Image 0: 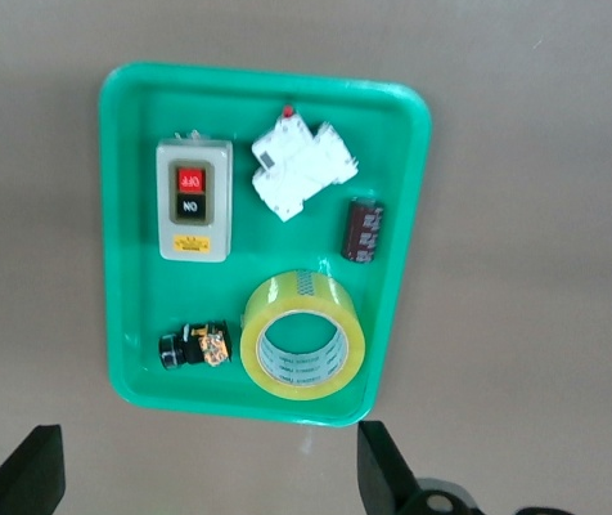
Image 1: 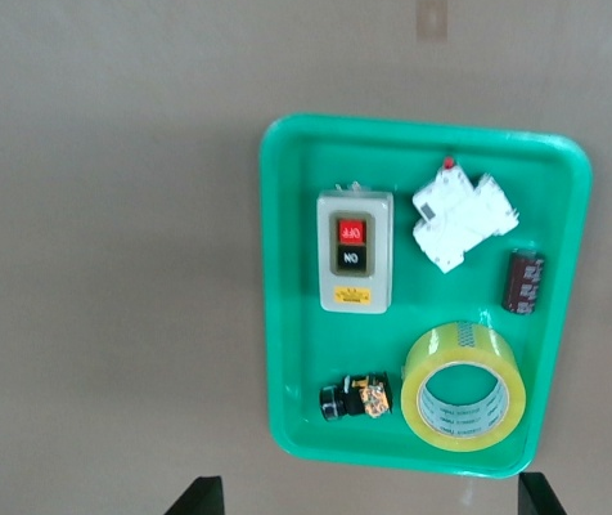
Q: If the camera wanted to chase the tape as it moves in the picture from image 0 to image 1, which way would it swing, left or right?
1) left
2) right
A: 2
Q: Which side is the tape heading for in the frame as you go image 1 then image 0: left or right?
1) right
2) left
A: 2
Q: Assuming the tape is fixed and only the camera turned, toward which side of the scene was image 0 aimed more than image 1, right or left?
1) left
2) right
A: 2
